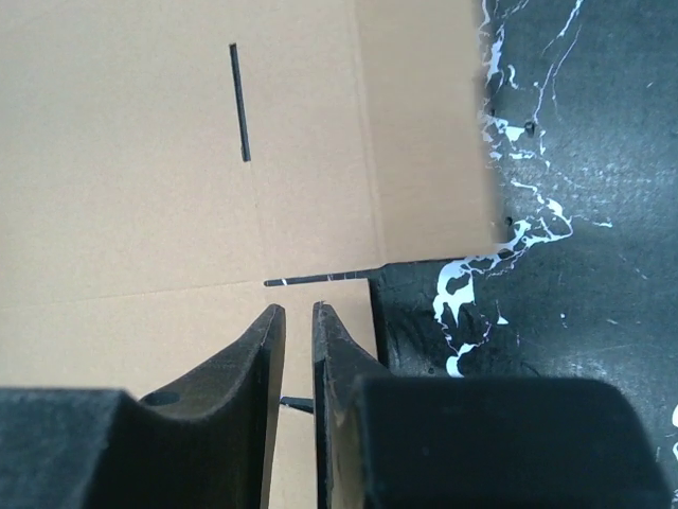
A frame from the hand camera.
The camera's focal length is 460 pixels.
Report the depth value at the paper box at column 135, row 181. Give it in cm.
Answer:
25.7 cm
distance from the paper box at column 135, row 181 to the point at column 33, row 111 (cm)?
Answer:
10.0 cm
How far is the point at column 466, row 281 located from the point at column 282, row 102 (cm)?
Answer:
11.9 cm
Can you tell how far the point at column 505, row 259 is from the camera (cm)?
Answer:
18.7 cm
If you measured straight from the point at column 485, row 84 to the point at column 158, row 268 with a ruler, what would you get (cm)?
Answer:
19.0 cm
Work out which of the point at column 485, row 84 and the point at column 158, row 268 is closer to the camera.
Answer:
The point at column 485, row 84
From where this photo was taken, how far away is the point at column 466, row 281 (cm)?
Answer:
19.3 cm
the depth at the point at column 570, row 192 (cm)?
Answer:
17.7 cm
